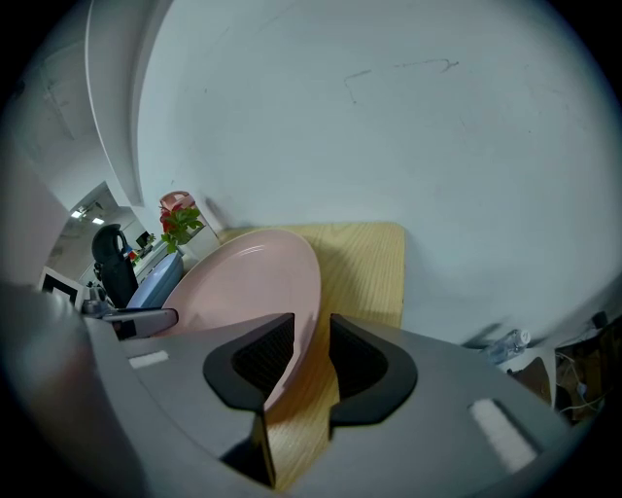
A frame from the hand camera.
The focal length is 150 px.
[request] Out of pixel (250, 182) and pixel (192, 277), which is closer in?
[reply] Pixel (192, 277).
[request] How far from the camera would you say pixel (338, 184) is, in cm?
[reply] Approx. 18.0 centimeters.
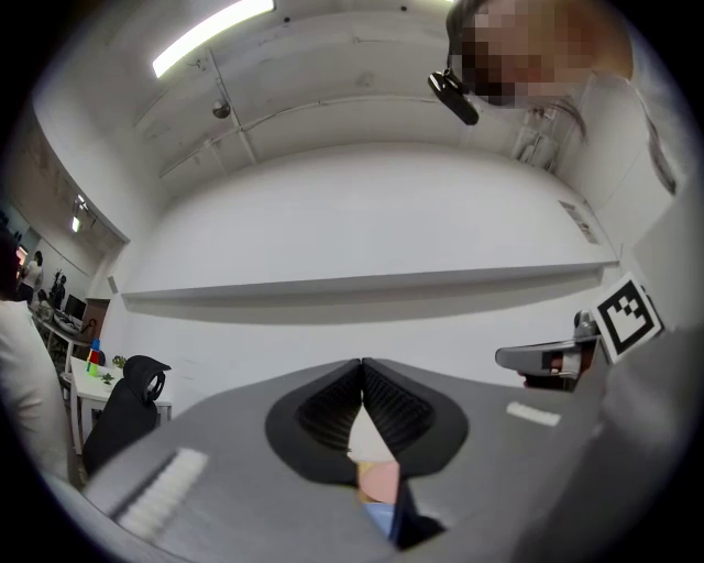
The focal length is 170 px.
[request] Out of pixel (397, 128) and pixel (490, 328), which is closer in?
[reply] Pixel (490, 328).
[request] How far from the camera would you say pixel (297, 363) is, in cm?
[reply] Approx. 66.5 centimeters.
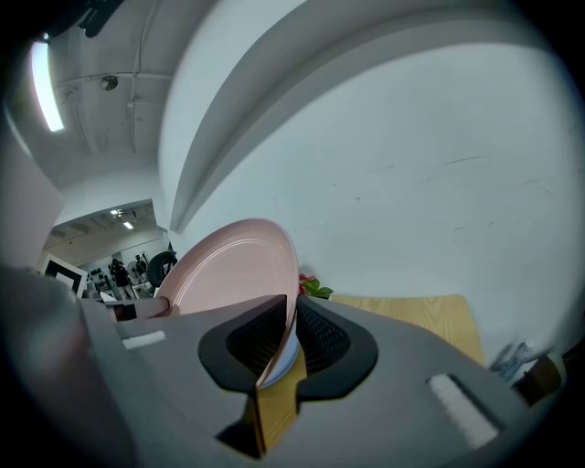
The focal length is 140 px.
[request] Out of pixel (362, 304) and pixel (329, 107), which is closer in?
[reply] Pixel (329, 107).
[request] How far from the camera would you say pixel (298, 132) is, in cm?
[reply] Approx. 35.8 centimeters.
